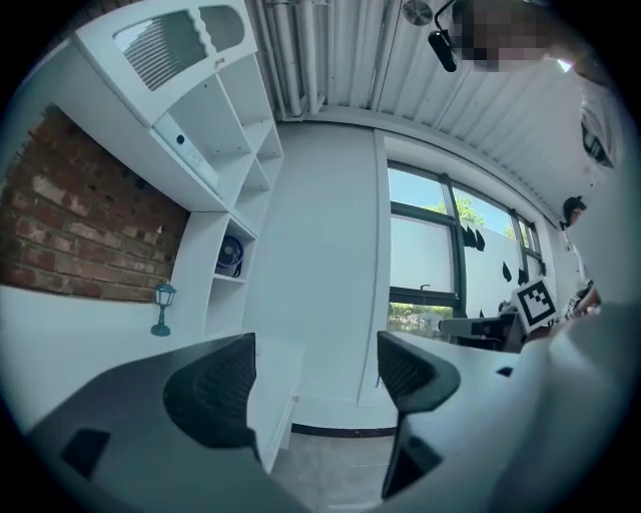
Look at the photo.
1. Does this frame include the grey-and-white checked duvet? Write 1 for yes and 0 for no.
0
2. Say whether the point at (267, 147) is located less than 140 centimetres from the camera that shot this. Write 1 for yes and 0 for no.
1
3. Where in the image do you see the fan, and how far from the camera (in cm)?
(229, 255), 62 centimetres
